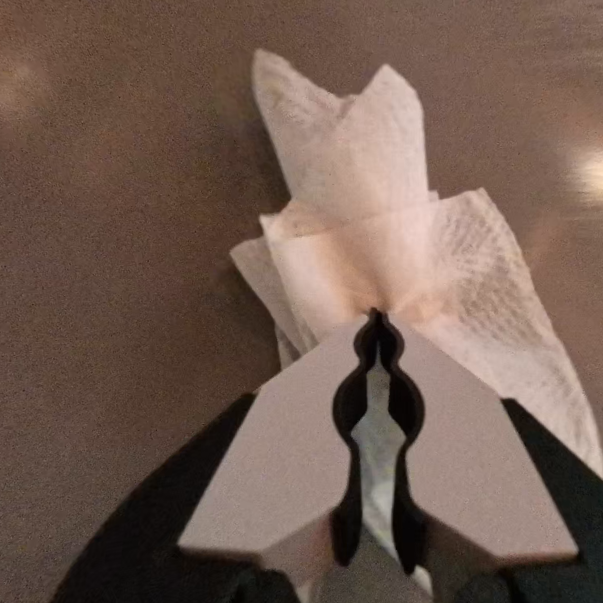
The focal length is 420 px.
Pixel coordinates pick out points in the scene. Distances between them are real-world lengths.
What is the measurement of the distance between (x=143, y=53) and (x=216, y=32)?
0.029 metres

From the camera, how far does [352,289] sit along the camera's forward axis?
0.148m

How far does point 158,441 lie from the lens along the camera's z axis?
155 mm

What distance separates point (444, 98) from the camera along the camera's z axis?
0.560 ft

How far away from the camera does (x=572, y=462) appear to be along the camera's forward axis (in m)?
0.068

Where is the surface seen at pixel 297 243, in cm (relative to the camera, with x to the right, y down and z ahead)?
(0.0, -1.9, 15.2)

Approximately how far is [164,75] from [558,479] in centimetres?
19.1

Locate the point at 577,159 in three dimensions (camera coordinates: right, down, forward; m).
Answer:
(0.109, -0.056, 0.158)

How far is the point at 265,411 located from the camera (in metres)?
0.091

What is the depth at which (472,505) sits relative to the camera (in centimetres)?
6.3

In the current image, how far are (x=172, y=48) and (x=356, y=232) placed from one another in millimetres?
105

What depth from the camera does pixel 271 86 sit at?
0.167m

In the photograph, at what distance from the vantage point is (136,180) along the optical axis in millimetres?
178

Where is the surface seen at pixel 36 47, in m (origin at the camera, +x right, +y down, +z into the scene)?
(-0.095, -0.092, 0.194)

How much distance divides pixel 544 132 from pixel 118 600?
192 millimetres

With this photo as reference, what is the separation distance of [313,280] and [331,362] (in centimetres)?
4.8

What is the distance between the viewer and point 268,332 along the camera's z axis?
159 mm
